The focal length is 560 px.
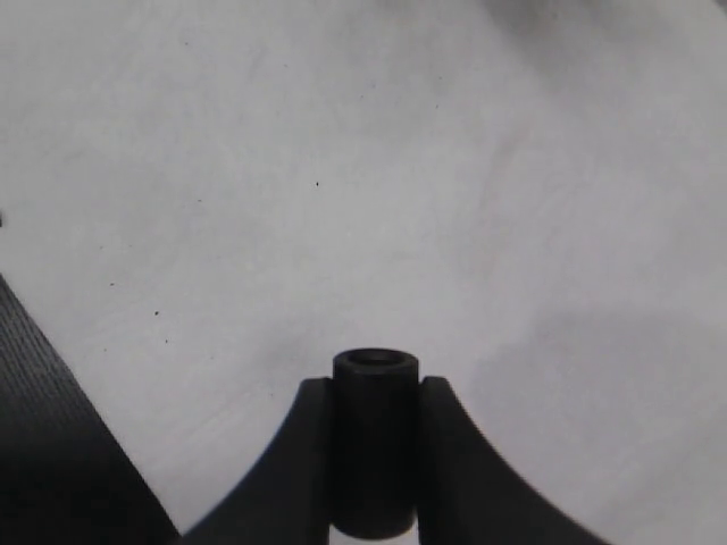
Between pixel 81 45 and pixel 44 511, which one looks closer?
pixel 44 511

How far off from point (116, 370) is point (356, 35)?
20.5 centimetres

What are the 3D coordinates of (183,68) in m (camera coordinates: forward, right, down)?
(0.285, -0.095, -0.091)

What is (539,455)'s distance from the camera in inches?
10.76

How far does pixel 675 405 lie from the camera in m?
0.281

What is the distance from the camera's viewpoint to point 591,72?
11.81 inches

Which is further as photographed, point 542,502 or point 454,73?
point 454,73

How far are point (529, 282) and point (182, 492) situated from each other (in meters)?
0.195

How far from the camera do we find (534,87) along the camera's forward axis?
0.297 meters

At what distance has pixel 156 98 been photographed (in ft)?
0.927

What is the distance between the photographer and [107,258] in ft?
0.890

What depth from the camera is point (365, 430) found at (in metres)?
0.105

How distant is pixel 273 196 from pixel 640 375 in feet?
0.671

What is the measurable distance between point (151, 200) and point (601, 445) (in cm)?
25.2

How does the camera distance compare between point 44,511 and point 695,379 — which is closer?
point 44,511

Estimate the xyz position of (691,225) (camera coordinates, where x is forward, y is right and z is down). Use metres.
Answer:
(0.293, 0.167, -0.012)

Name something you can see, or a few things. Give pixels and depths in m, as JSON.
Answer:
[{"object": "sleeve", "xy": [375, 444], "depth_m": 0.105}]

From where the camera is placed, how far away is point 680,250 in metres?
0.291
